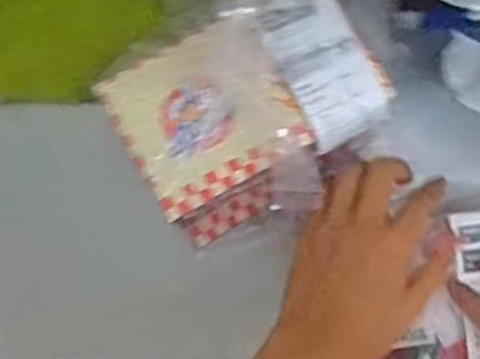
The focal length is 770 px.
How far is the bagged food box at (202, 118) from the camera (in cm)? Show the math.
Opposite edges: (166, 46), (260, 214)
Physical span ≈ 13.4 cm
Span in the image = √((260 - 166)² + (214 - 46)²) = 193 px
Depth = focal length · physical span / span in the image = 770 · 13.4 / 193 = 53.5 cm
